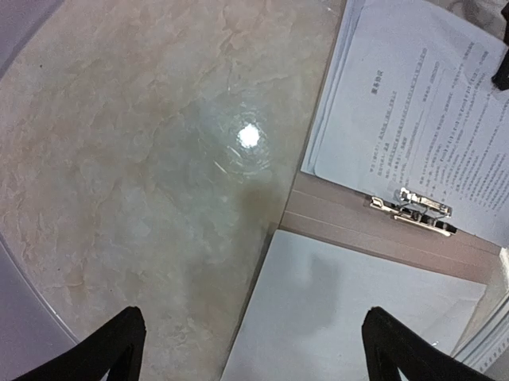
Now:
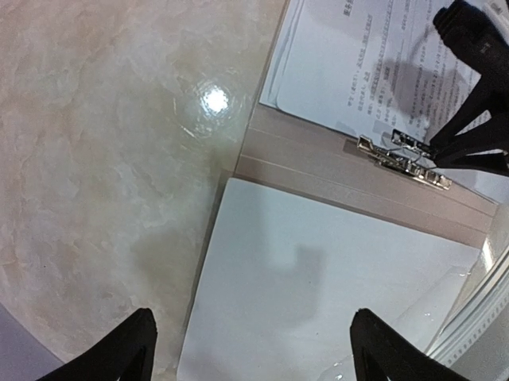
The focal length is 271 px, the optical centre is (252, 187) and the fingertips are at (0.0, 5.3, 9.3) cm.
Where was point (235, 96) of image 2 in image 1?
[282, 163]
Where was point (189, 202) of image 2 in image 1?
[244, 245]
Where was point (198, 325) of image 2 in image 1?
[242, 344]
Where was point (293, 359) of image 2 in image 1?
[318, 376]
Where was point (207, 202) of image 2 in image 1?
[257, 246]
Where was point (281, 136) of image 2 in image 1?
[316, 197]
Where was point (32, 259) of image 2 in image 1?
[99, 283]
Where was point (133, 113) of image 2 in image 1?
[201, 173]
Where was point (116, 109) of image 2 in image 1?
[186, 168]
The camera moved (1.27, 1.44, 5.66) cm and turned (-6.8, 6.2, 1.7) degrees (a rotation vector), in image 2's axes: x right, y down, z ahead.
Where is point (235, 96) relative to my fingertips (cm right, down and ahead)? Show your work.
In image 1: (282, 163)
Lens distortion: too large to triangulate
Estimated depth ~ 18.6 cm
Right of the camera ~ -1.2 cm
Down from the camera ~ -6.5 cm
From the fingertips = (right, down, depth) - fingertips = (-1.2, -6.5, 18.6) - (0.0, 5.3, 9.3) = (-1.2, -11.8, 9.3) cm
If I closed now, would that point be between the fingertips? no
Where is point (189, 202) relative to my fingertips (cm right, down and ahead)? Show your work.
In image 1: (244, 245)
Lens distortion: small
Without the rotation = (244, 245) rotated by (6.8, -6.2, -1.7) degrees = (216, 213)
Disparity in x = 216 - 189 = 27 px
Pixels from centre = 216 - 252 = -36 px
Depth = (focal length * move right - pixels from centre * move ahead) / disparity = (271 * 1.27 - (-36) * 5.66) / 27 = (344.17 - (-203.76)) / 27 = 547.93 / 27 = 20.3 cm
Right of the camera = (x - centre x) * depth / focal length = (189 - 252) * 20.3 / 271 = -4.7 cm
Down from the camera = (y - centre y) * depth / focal length = (202 - 187) * 20.3 / 271 = 1.1 cm
From the fingertips = (right, down, depth) - fingertips = (-4.7, 1.1, 20.3) - (0.0, 5.3, 9.3) = (-4.7, -4.2, 11.0) cm
If I closed now, would that point be between the fingertips? no
